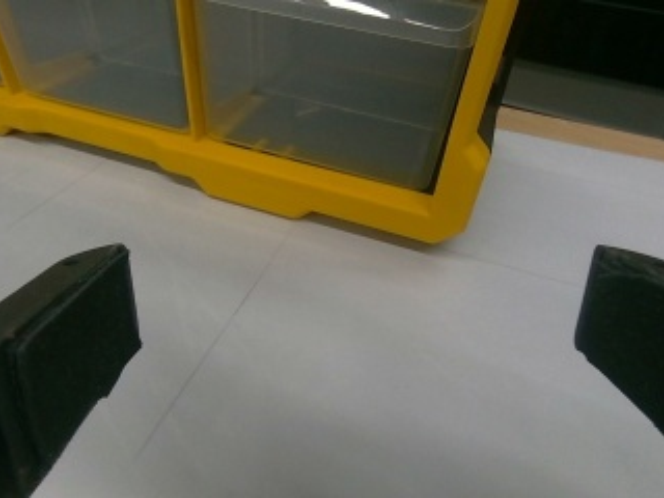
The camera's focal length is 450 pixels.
**The point at (393, 67) is how far from the camera? Measure in mm. No need to be exact.**
171

**Need depth of the point at (378, 376) from the camera. Measure in mm. No need to be exact.**
160

**How much further away from here is the point at (577, 88) than the point at (519, 137)? Measure in mm. No need to be exact.**
1013

**What depth does the camera see the point at (32, 208) at? Measure in mm. No need to be exact.**
215

**Depth of the point at (534, 287) from the viewer? Measure in mm. No need to be exact.**
199

**Find the distance between the point at (69, 42) and the camera. Measure in mm. No need to be exact.**
217

